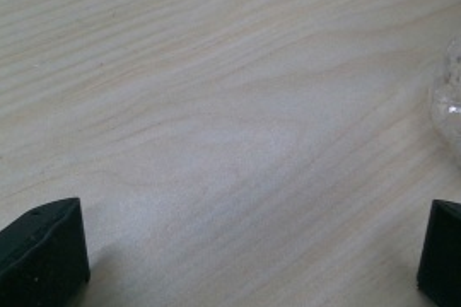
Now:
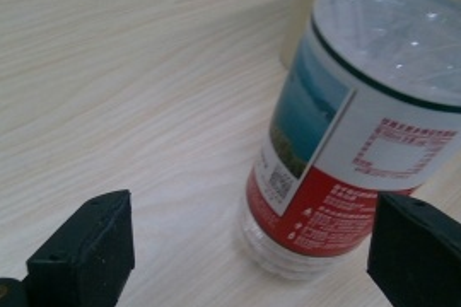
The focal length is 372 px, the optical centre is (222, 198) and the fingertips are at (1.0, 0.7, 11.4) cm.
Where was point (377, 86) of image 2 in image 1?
out of view
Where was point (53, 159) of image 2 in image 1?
[122, 11]
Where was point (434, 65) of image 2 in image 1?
out of view
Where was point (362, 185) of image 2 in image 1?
out of view
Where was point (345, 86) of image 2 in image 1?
out of view
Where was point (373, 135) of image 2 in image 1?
out of view
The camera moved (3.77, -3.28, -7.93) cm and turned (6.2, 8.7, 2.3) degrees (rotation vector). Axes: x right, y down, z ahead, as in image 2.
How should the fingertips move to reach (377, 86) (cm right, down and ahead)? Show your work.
In image 1: out of view, so can't triangulate
Depth by eye ≈ 10.2 cm
Right of the camera = (x - centre x) × depth / focal length = (377 - 222) × 10.2 / 372 = 4.2 cm
Down from the camera = (y - centre y) × depth / focal length = (86 - 198) × 10.2 / 372 = -3.1 cm
Offset = (right, down, depth) - fingertips = (4.2, -3.1, 10.2) - (1.0, 0.7, 11.4) = (3.2, -3.8, -1.2) cm
Would the fingertips close on that exact spot? no
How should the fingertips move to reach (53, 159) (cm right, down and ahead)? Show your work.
In image 1: (122, 11)
Lens distortion: small
With the camera's turn undone = (122, 11) rotated by (-6.2, -8.7, -2.3) degrees = (58, 56)
Parallax in y = 56 - 159 = -103 px
Pixels from centre = 56 - 198 = -142 px
Depth = (focal length × move down - pixels from centre × move ahead) / parallax = (372 × (-3.28) - (-142) × (-7.93)) / (-103) = (-1220.16 - 1126.06) / (-103) = -2346.22 / (-103) = 22.8 cm
Right of the camera = (x - centre x) × depth / focal length = (53 - 222) × 22.8 / 372 = -10.4 cm
Down from the camera = (y - centre y) × depth / focal length = (159 - 198) × 22.8 / 372 = -2.4 cm
Offset = (right, down, depth) - fingertips = (-10.4, -2.4, 22.8) - (1.0, 0.7, 11.4) = (-11.4, -3.1, 11.4) cm
Would the fingertips close on that exact spot? no
